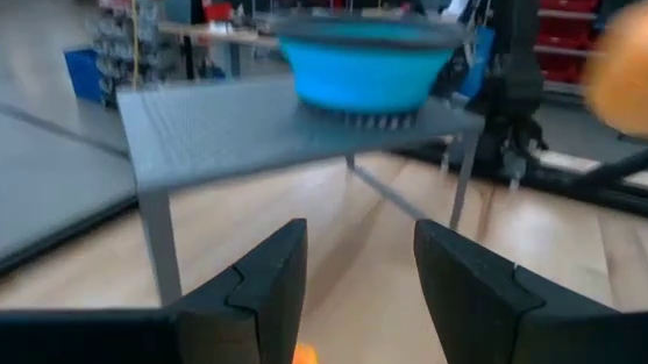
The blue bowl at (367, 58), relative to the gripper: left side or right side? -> right
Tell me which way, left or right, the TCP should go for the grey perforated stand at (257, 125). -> left
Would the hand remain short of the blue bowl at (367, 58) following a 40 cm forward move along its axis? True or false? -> False
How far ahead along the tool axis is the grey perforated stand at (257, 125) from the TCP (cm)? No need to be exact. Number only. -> 23
